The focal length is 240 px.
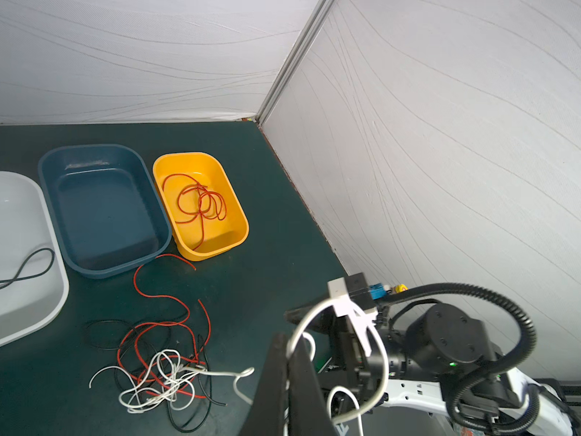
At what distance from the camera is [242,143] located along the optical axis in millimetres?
795

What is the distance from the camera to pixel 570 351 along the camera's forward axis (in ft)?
1.703

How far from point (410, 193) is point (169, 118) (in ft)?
2.291

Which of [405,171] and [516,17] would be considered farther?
[405,171]

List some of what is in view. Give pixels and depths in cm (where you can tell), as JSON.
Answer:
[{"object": "red cable", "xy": [200, 196]}, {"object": "white cable", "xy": [383, 359]}, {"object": "blue tray", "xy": [91, 149], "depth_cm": 47.0}]

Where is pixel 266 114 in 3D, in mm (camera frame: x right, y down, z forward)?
(-91, -362, 903)

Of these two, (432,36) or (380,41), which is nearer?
(432,36)

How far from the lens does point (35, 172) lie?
453mm

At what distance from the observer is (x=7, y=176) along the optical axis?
1.239 ft

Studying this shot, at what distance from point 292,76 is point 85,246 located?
709 mm

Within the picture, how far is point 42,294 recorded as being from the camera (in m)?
0.384

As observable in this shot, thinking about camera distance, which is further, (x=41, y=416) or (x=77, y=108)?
(x=77, y=108)

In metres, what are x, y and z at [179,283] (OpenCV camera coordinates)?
(-0.230, 0.127, 0.506)

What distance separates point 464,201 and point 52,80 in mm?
896

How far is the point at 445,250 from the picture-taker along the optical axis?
24.55 inches

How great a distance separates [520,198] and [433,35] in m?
0.367

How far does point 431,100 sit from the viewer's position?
0.557 meters

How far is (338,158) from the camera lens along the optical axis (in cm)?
75.6
